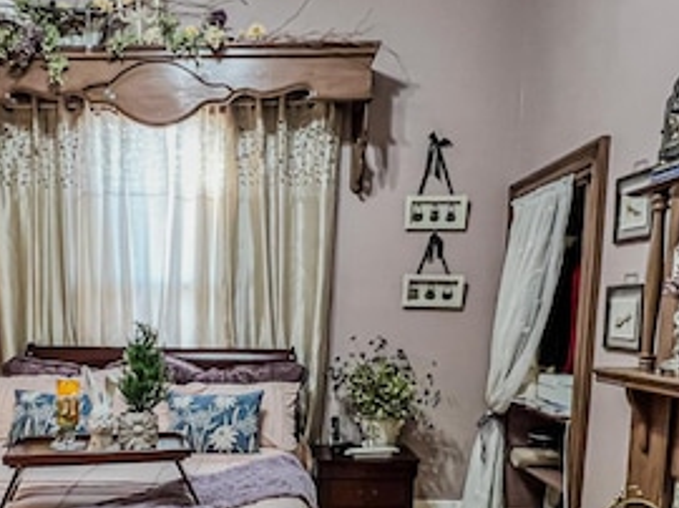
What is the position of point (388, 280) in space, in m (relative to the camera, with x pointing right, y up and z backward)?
(0.25, -0.18, -3.84)

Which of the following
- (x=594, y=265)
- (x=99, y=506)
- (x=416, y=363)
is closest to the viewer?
(x=99, y=506)

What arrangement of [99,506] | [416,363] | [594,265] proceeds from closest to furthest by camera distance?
[99,506], [594,265], [416,363]

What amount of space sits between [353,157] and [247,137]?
0.59 metres

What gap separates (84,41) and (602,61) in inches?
96.8

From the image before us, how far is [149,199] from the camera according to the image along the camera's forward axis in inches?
145

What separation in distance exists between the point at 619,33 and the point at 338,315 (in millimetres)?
1782

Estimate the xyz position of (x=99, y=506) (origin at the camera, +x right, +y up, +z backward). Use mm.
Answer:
(-782, -818, -1932)

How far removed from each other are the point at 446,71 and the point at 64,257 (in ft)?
7.65

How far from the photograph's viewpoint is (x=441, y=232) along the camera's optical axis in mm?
3898

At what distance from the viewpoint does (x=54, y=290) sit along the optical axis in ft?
11.7

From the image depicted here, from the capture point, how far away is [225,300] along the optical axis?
144 inches

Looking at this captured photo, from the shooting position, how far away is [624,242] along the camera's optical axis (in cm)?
275

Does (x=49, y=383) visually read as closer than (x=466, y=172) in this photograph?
Yes

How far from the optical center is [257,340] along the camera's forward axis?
366 centimetres

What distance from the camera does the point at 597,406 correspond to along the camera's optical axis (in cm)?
279

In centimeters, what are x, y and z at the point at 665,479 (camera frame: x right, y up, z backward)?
(93, -67, -198)

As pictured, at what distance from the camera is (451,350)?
3.84m

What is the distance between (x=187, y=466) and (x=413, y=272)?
1.80 meters

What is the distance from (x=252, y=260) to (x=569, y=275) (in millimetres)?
1604

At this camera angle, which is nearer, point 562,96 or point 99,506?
point 99,506

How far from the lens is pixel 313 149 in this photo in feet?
12.4

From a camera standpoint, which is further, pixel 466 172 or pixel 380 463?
pixel 466 172
